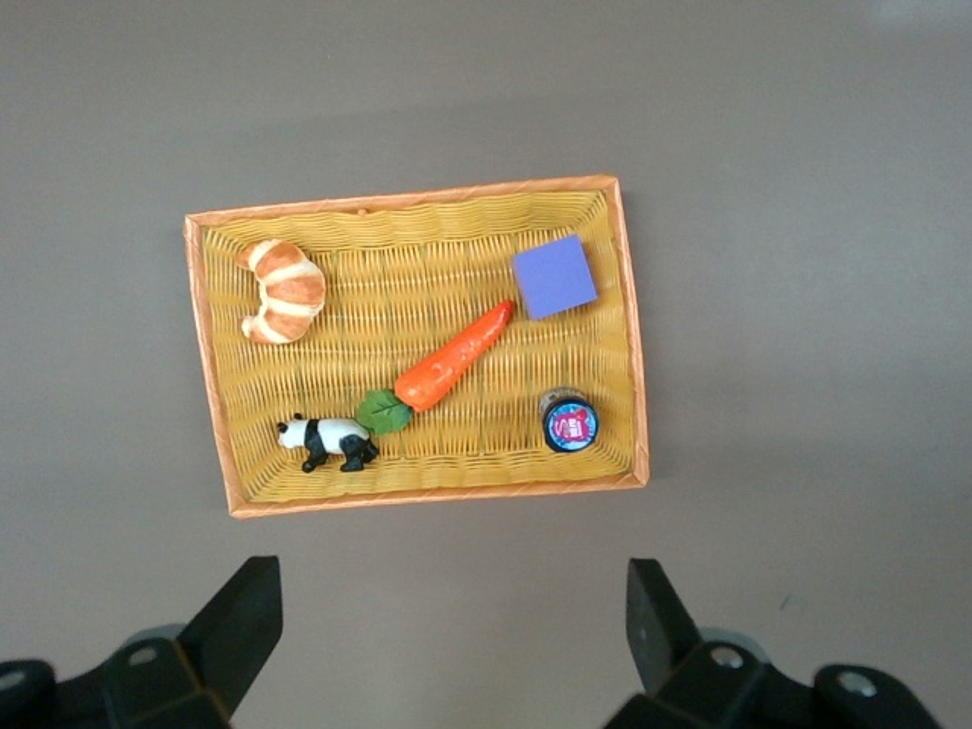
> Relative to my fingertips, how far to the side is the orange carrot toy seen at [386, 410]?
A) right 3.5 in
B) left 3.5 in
B
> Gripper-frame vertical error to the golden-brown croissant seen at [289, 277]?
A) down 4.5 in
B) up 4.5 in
B
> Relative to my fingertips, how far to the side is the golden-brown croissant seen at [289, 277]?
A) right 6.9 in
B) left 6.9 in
B
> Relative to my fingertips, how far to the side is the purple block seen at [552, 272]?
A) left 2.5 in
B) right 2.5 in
B
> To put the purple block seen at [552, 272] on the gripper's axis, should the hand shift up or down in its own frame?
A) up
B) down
A
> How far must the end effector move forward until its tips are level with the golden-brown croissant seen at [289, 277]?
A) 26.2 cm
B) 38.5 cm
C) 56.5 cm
B
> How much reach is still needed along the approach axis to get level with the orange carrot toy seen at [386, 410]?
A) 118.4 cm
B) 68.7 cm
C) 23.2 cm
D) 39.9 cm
D
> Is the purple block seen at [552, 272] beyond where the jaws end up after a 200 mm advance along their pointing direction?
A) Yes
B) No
A
